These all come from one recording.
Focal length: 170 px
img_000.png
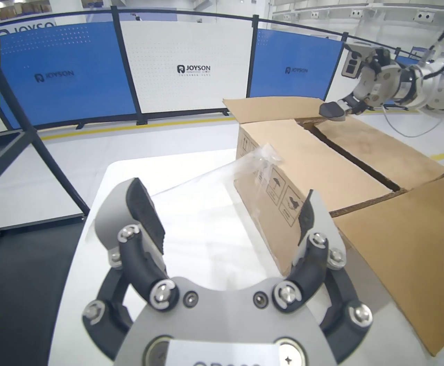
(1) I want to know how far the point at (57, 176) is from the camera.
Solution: 48 centimeters
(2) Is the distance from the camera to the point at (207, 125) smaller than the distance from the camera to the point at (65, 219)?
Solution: nope
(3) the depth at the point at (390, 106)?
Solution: 323 centimeters
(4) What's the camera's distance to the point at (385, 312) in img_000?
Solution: 23 centimeters
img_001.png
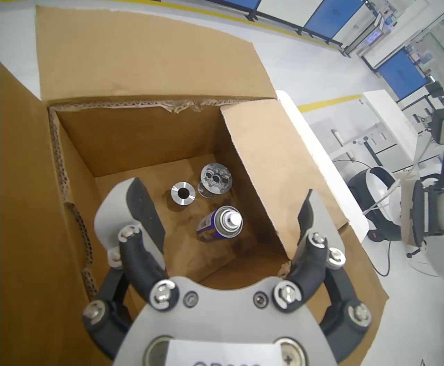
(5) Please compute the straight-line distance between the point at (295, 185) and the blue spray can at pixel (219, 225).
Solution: 12 centimeters
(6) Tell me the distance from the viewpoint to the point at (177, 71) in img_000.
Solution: 193 centimeters
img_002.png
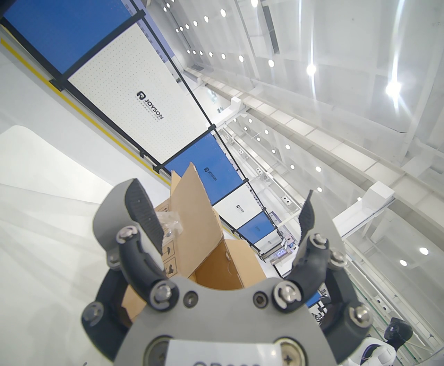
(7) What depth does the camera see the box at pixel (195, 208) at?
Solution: 31 centimeters
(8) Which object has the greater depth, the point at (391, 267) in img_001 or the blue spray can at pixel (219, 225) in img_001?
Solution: the point at (391, 267) in img_001
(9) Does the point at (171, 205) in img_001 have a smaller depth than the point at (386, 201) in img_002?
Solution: yep
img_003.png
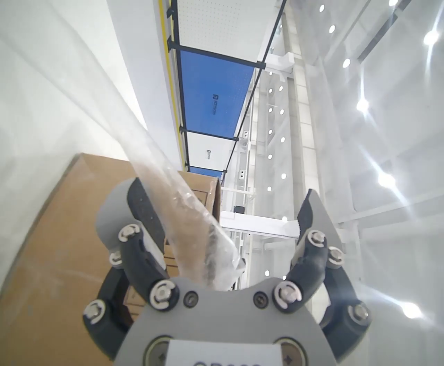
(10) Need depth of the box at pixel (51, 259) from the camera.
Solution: 13 centimeters
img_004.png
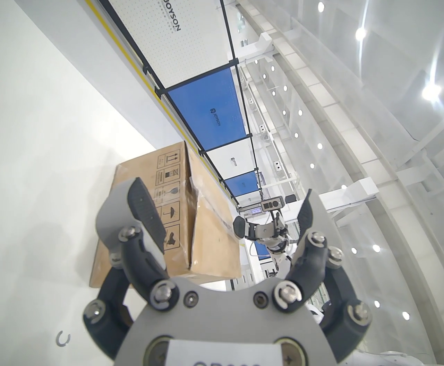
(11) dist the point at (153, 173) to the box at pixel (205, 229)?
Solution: 14 centimeters
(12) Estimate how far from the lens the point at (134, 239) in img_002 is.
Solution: 8 centimeters
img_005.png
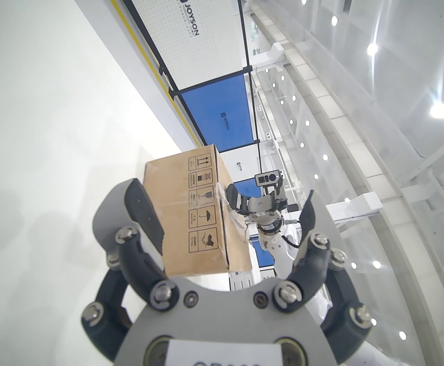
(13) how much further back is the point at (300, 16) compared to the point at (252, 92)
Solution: 343 centimeters
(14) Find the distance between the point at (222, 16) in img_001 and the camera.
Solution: 202 centimeters
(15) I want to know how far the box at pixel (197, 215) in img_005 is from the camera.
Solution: 27 centimeters
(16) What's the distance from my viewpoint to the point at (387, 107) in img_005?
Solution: 425 centimeters
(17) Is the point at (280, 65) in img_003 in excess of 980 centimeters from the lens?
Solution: nope
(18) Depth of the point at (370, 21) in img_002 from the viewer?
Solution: 331 centimeters
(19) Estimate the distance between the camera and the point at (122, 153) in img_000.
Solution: 163 centimeters
